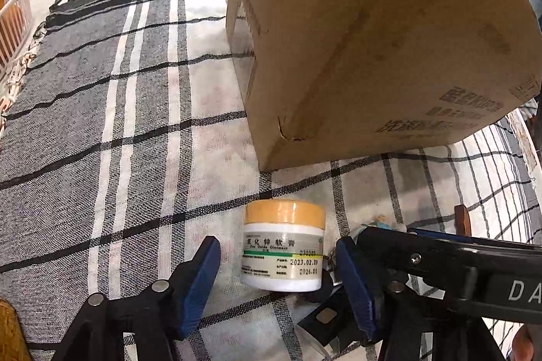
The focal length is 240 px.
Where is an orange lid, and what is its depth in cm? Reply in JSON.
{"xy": [271, 210], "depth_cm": 10.0}
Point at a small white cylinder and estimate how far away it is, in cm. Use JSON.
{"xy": [281, 258], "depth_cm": 9.3}
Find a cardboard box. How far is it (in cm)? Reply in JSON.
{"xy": [373, 36], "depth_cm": 4.7}
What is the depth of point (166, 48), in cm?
15.3
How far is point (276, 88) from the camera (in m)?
0.091
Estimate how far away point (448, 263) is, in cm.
6.4
